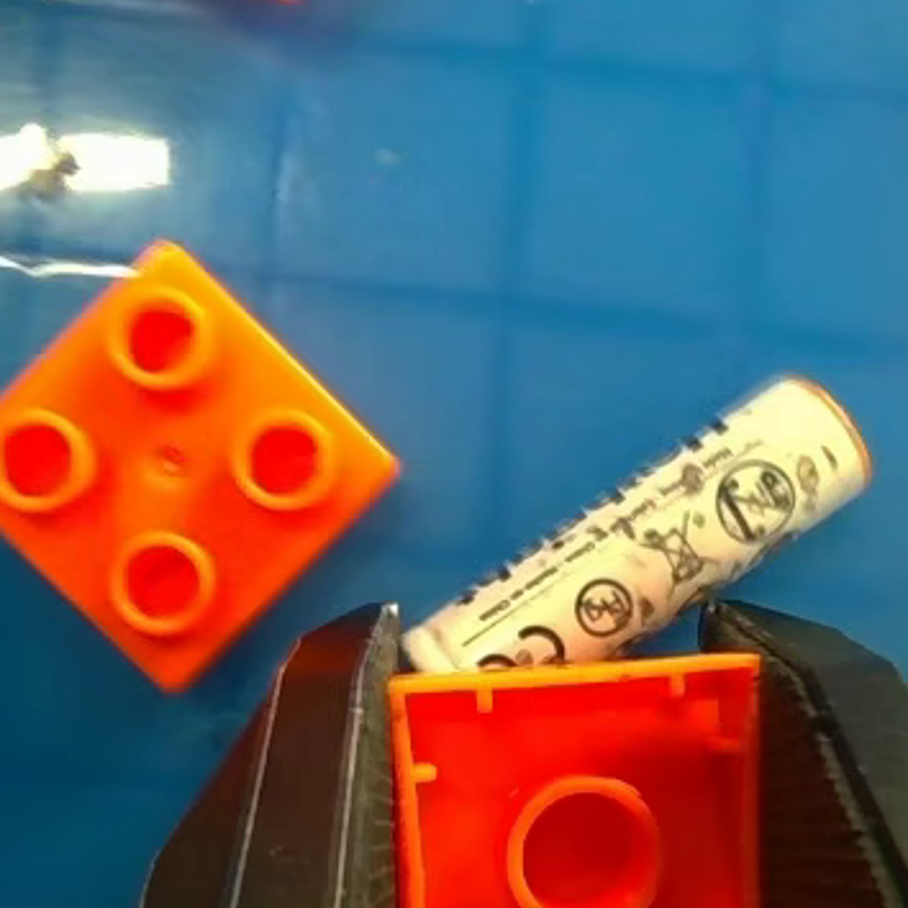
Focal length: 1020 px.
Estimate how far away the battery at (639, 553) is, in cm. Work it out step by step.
True size ≈ 1.4 cm
Endpoints: (604, 501), (679, 612)
Apparent size = √((679 - 604)² + (612 - 501)²) = 134 px
Distance = focal length × true size / apparent size = 1020 × 1.4 / 134 = 10.7 cm
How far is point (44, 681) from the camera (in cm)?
10.9
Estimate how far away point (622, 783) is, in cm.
8.2
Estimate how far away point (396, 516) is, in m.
0.115
